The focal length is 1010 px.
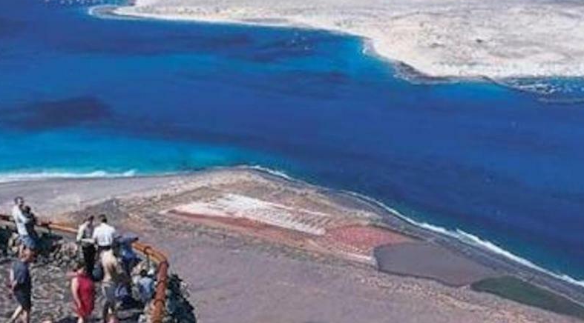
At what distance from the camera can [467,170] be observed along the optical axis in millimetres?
54440

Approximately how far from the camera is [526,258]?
43.0 m

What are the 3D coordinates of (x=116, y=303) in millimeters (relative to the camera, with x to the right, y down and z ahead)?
(-3040, 2469, 17275)

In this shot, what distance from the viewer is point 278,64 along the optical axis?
79725mm

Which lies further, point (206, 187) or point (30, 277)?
point (206, 187)

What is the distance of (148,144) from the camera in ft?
189

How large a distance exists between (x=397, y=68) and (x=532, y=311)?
1665 inches

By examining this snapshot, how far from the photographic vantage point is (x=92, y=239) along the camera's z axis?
18.8m

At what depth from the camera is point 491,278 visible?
130 ft

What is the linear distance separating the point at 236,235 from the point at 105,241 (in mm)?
23691

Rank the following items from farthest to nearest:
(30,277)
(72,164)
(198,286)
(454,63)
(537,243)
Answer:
(454,63) > (72,164) > (537,243) > (198,286) > (30,277)

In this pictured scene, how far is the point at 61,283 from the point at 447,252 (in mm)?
25776

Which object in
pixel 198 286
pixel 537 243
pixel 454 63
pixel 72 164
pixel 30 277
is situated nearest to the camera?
pixel 30 277

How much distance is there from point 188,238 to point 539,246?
50.4ft

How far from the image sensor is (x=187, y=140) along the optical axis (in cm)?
5854

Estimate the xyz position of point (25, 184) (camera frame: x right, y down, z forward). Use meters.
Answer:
(-13.18, 1.11, 49.11)

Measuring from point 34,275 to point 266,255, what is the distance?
20.5 meters

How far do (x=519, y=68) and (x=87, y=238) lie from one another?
2373 inches

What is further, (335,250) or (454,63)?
(454,63)

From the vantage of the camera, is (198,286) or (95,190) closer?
(198,286)

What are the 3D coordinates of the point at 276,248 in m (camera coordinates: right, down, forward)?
(-0.63, 3.52, 40.55)

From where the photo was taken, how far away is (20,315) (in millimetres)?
17137

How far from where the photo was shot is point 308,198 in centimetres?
4817
